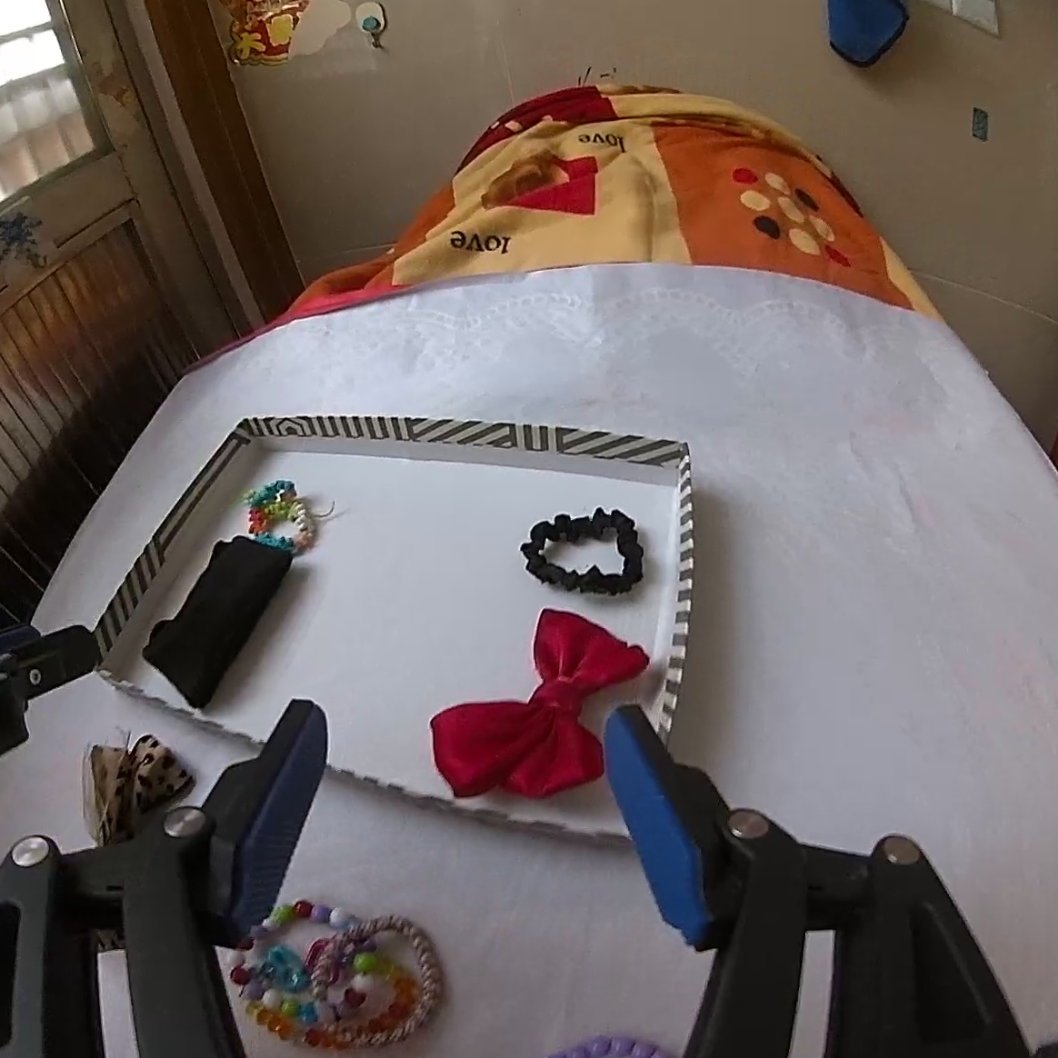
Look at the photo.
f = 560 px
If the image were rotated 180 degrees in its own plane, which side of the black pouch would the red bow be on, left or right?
left
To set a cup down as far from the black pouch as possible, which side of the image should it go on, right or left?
right
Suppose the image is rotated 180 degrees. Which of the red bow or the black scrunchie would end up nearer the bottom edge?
the black scrunchie
